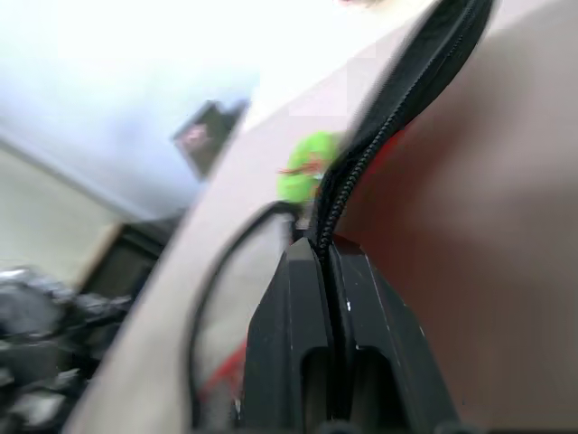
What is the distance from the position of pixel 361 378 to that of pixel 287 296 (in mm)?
20

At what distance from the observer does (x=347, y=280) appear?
71 mm

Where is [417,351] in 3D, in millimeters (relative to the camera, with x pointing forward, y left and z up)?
(62, -23, -24)

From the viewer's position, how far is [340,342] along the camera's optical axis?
2.55 inches

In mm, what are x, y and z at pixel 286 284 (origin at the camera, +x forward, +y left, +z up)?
(72, 0, -14)

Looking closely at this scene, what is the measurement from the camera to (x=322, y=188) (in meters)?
0.091

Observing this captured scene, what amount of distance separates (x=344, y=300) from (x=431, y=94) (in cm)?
6.3

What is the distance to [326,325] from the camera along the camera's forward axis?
0.064 metres

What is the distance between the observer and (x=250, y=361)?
6.2 cm

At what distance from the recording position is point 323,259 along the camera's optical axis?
8.3 centimetres

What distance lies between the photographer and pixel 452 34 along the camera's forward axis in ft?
0.317

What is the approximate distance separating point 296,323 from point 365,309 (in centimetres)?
1.3

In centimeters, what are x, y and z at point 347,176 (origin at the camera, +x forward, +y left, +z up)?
(8.8, -1.6, 1.0)

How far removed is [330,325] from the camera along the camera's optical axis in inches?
2.76

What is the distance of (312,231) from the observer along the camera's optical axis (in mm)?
87

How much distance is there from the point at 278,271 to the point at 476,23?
0.294 ft
